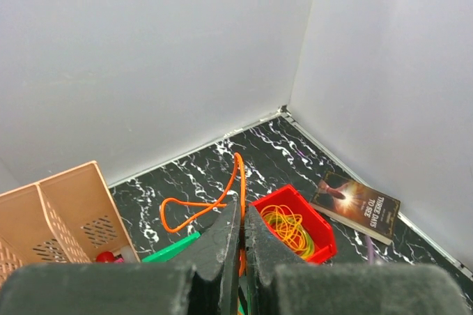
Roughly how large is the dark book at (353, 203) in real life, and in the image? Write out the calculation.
Real size ≈ 20.3 cm
Edge pixels: (318, 187), (394, 223)
Apparent size = √((394 - 318)² + (223 - 187)²) = 84 px
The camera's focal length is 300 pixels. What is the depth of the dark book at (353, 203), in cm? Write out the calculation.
Distance = focal length · real size / apparent size = 300 · 20.3 / 84 = 72.5 cm
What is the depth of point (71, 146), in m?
0.659
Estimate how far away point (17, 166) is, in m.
0.616
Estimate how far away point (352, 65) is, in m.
0.753
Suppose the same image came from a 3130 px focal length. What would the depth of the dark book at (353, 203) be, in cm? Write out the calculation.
Distance = focal length · real size / apparent size = 3130 · 20.3 / 84 = 756.4 cm
